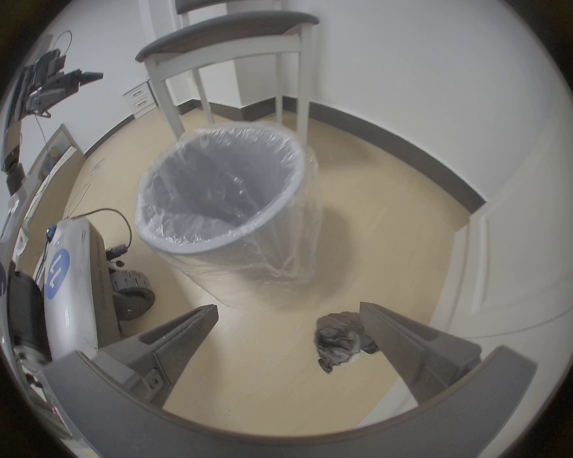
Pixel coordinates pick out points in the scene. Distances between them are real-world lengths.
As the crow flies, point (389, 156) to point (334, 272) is 58 centimetres.
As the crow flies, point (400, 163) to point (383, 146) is 11 centimetres.
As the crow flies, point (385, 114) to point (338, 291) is 69 centimetres.
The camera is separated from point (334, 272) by 34 centimetres.
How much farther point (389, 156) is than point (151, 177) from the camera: 38 centimetres.
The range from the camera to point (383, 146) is 57 centimetres.
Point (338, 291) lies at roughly 32 centimetres from the camera.
